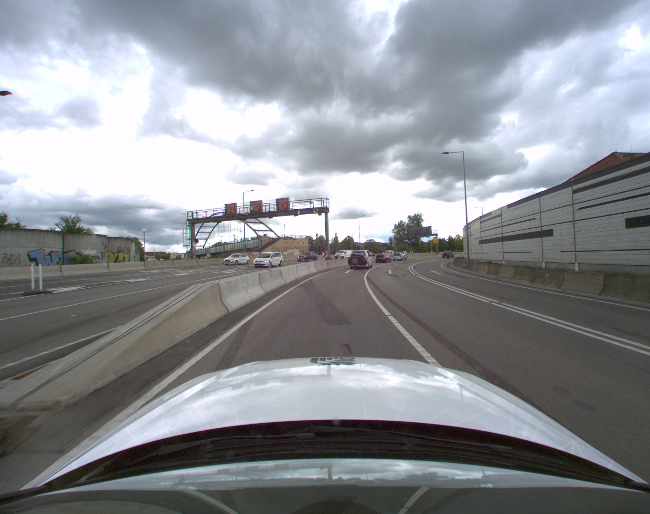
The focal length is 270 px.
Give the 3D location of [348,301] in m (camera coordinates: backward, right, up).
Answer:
(-8.94, 0.78, -1.42)

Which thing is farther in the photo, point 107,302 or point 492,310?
point 107,302

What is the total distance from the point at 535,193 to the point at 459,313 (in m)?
13.7

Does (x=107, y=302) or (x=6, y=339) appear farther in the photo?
(x=107, y=302)

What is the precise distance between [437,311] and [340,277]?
10.5m

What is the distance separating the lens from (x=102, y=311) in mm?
8047

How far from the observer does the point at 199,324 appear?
586 cm

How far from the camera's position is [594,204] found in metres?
11.9

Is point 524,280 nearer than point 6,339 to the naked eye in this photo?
No

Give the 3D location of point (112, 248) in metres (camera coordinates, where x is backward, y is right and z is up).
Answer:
(-31.50, -24.16, 0.95)

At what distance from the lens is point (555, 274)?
41.4 ft

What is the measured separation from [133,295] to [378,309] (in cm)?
995

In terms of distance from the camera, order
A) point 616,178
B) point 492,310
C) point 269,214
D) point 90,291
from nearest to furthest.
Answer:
point 492,310 → point 616,178 → point 90,291 → point 269,214

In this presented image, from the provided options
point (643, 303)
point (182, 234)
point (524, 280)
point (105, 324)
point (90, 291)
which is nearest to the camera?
point (105, 324)

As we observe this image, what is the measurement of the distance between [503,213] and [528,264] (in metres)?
4.68

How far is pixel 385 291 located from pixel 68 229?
104ft

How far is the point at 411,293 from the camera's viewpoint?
1062cm

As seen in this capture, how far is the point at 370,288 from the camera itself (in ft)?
39.6

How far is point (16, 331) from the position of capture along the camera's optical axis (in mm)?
6031

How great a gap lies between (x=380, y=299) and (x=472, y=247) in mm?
25068

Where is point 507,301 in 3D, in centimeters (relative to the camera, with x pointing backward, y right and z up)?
(-873, 588, -141)

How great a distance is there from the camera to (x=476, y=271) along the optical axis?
22508 millimetres

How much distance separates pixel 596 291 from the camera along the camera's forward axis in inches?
402
